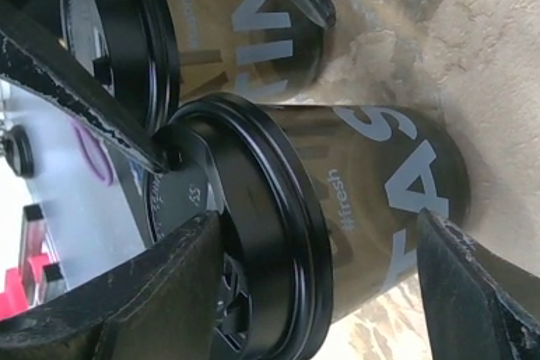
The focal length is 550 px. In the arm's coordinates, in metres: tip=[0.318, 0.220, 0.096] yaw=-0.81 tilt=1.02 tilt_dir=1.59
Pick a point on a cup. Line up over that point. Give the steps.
Cup: at (319, 189)
Spot straight below the gripper: (320, 221)
Gap right in the image ≈ -0.007 m
Gap up in the image ≈ 0.006 m
Image right, in the arm's axes = (cos(yaw), sin(yaw)) = (cos(-0.81), sin(-0.81)) = (0.689, -0.724)
Image up, in the arm's axes = (-sin(yaw), cos(yaw)) = (0.724, 0.689)
Move = gap right · image right + gap up · image up = -0.007 · (0.689, -0.724) + 0.006 · (0.724, 0.689) = (0.000, 0.009) m
Target = tip + move = (0.318, 0.220) + (0.000, 0.009) = (0.318, 0.229) m
Length of the move = √(0.000² + 0.009²) = 0.009 m
Lined up before moving (within 0.02 m)? 0.009 < 0.02, so yes
